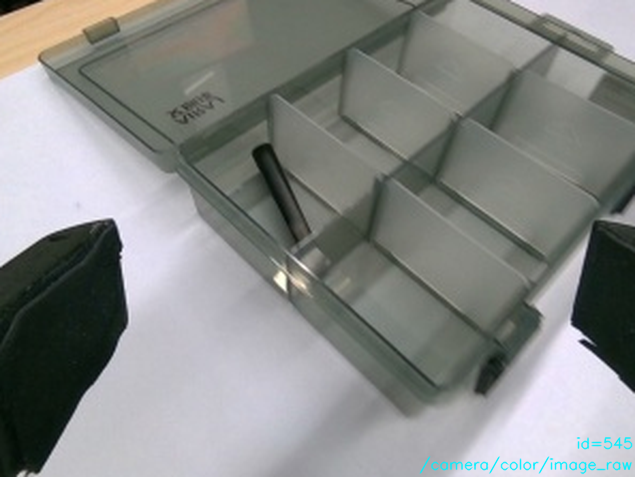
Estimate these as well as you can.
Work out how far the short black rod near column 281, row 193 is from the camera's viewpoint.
201 mm.

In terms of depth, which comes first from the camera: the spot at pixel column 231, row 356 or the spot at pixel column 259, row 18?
The spot at pixel column 231, row 356.

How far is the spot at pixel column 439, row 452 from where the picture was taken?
159 mm.

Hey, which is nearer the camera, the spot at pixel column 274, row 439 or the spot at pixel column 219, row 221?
The spot at pixel column 274, row 439.

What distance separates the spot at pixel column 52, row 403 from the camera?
70 mm.

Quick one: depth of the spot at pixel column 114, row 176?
220 mm.

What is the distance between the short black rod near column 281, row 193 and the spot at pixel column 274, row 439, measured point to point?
98 mm.

